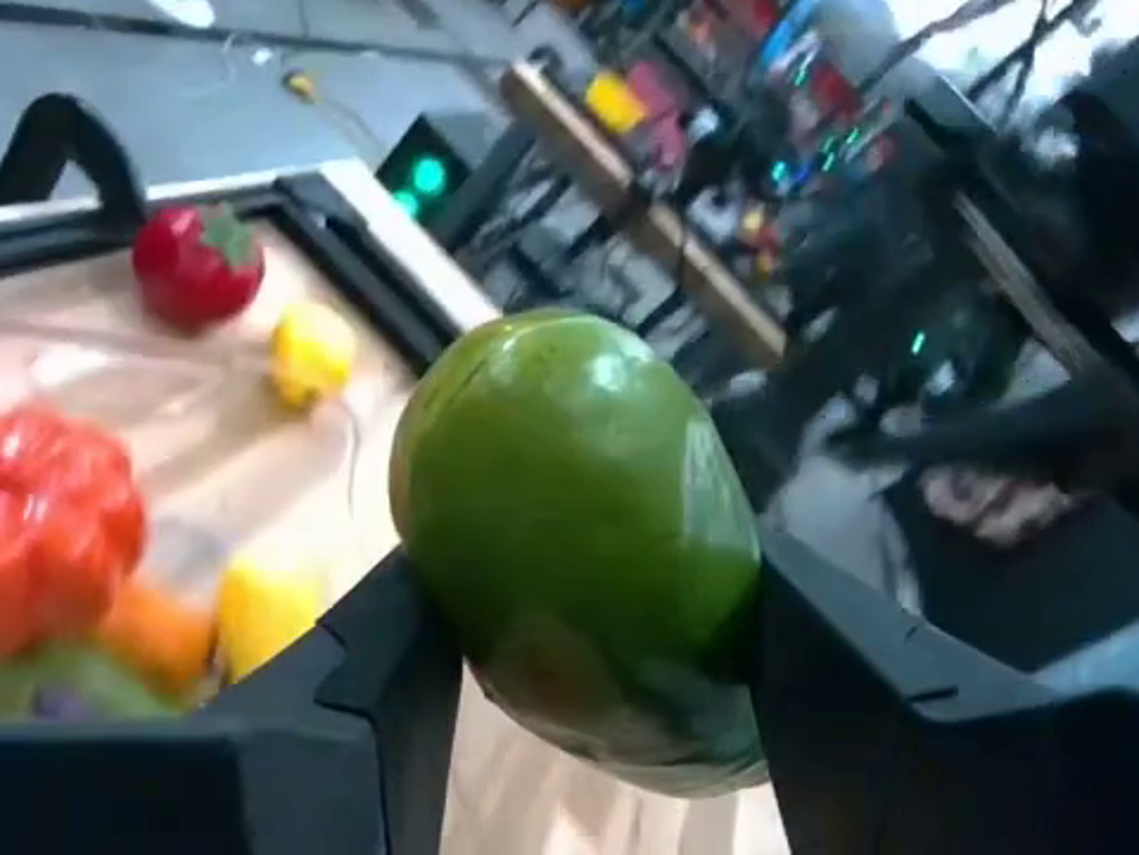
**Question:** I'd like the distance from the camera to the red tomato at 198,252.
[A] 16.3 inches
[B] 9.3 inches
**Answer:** A

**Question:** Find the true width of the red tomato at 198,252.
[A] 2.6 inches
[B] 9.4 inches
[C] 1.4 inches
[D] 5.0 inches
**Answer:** A

